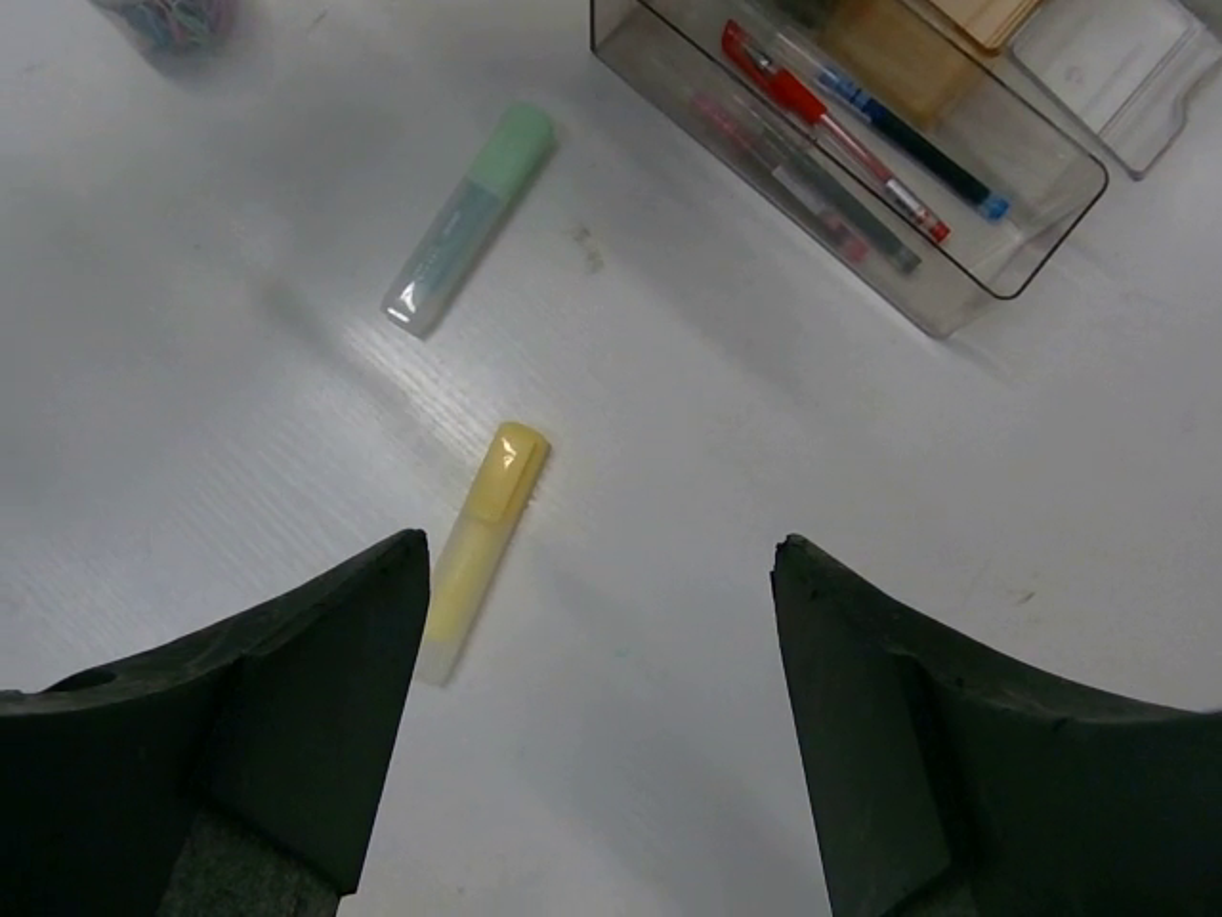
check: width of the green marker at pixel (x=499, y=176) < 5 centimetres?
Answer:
Yes.
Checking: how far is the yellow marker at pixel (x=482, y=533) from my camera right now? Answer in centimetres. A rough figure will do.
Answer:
32 centimetres.
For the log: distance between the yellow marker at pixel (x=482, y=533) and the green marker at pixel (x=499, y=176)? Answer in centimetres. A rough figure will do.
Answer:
16 centimetres.
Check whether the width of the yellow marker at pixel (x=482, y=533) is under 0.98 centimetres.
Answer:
No.
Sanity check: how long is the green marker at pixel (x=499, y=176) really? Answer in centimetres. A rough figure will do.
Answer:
12 centimetres.
